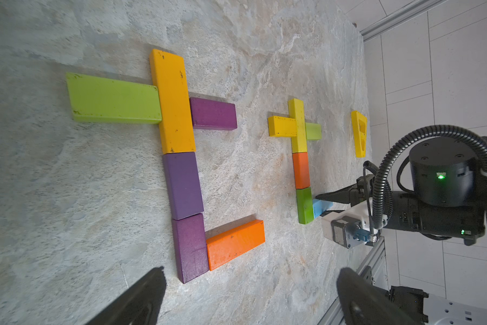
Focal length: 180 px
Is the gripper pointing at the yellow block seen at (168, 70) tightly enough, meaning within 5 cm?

No.

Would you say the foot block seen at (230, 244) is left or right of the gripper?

Left.

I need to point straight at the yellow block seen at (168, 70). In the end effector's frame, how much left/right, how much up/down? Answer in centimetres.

Left 7.9 cm; up 9.0 cm.

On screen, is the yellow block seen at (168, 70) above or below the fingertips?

Above.

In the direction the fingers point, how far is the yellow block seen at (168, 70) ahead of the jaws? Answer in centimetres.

13.1 cm.

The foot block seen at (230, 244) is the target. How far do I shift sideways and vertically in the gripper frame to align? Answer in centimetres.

Left 2.6 cm; down 7.8 cm.

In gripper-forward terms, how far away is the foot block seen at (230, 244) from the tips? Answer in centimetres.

8.9 cm.

